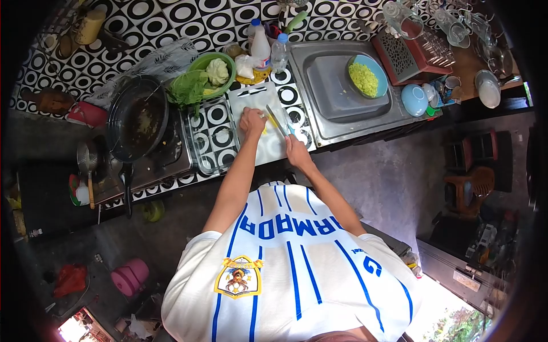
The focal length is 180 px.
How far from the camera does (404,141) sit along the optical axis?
176.8cm

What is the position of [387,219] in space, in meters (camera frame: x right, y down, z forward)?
(1.316, 0.623, 1.637)

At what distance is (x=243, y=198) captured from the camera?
0.419 meters

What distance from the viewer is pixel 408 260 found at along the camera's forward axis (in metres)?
0.667

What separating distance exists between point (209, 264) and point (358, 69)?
0.820 meters

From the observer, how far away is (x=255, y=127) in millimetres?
565

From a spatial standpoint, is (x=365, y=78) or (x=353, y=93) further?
(x=353, y=93)

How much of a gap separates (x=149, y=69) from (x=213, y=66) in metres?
0.288

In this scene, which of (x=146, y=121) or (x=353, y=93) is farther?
(x=353, y=93)

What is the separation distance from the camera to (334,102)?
0.672 m

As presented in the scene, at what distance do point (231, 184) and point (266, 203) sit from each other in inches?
3.85

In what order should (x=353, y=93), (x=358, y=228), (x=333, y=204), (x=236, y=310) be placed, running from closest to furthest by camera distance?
(x=236, y=310) < (x=358, y=228) < (x=333, y=204) < (x=353, y=93)

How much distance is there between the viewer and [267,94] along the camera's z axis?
686mm

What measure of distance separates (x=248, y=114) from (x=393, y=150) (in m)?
1.804

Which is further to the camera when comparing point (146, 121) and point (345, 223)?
point (146, 121)

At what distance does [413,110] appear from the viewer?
0.714 meters

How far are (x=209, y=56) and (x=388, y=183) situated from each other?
1950 millimetres

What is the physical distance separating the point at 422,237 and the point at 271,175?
2.544 meters

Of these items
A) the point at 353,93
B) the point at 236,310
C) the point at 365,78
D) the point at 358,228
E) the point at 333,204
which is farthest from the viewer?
the point at 353,93

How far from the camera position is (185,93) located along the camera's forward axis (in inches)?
19.37

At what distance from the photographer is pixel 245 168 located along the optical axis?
0.464 metres

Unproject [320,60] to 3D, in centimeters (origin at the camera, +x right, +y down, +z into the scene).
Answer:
(21.0, -46.3, 65.1)

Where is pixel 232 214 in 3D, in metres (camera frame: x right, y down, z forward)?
(-0.083, 0.101, 0.350)
